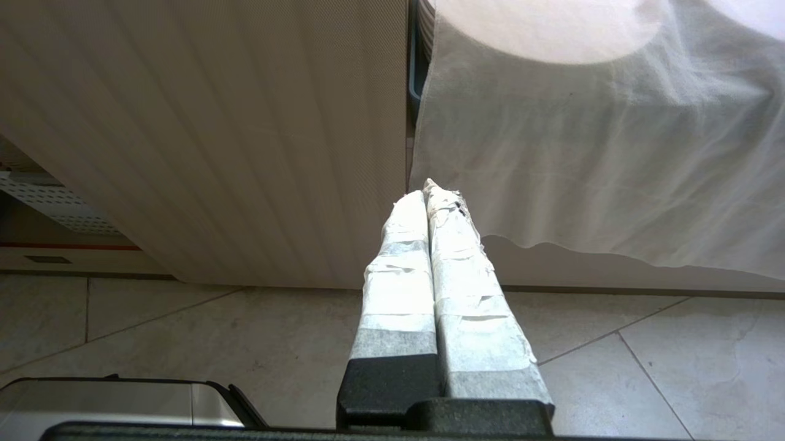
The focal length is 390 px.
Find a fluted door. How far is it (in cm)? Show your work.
Pixel: (214, 141)
Edges: (15, 144), (404, 144)
Apparent size = 404 - 15 = 389 px
True size ~ 40.4 cm
Depth = focal length * true size / apparent size = 390 * 40.4 / 389 = 40.5 cm
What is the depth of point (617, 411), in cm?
62.3
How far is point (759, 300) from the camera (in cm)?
74.1
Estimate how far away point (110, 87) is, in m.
0.335
